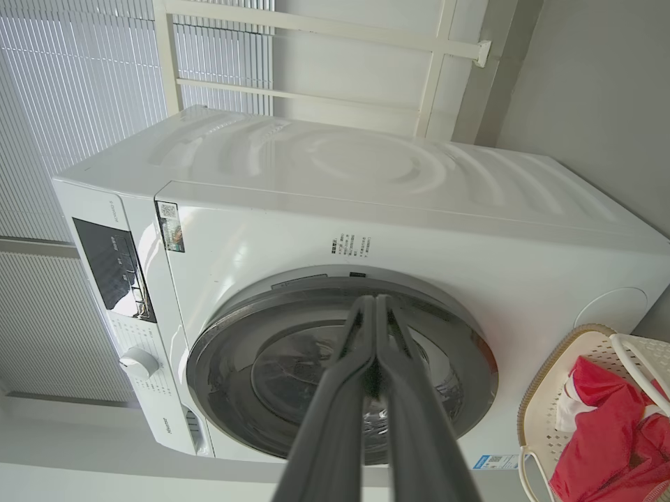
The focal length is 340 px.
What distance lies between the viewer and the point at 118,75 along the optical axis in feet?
3.57

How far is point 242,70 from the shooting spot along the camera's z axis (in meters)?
1.09

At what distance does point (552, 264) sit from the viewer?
38.9 centimetres

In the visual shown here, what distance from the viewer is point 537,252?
383 millimetres

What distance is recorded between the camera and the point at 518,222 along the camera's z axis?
409 millimetres

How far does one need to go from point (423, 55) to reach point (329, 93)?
32.9cm

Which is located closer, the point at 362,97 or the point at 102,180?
the point at 102,180

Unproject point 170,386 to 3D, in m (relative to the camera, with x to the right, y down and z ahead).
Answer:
(-0.257, 0.214, 0.553)

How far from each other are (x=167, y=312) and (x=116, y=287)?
0.07 m

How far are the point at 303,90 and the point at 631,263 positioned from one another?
1038 mm

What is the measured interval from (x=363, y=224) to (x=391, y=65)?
91.0 cm

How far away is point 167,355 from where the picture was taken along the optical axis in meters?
0.52

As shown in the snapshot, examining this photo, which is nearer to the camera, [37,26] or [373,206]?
[373,206]

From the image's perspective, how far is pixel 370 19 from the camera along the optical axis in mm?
1006

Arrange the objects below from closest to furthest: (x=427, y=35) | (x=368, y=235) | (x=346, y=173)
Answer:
(x=368, y=235), (x=346, y=173), (x=427, y=35)

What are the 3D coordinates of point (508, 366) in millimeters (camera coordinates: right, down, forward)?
(249, 166, 466)

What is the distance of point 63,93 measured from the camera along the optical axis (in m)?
1.12

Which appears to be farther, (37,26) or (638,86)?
(37,26)

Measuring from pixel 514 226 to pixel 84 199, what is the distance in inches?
19.83

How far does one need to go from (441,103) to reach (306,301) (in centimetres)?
100.3

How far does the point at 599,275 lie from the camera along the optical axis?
1.286 feet

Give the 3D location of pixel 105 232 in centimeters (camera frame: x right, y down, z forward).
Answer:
(-27.2, -2.2, 42.2)

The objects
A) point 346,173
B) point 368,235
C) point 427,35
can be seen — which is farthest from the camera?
point 427,35
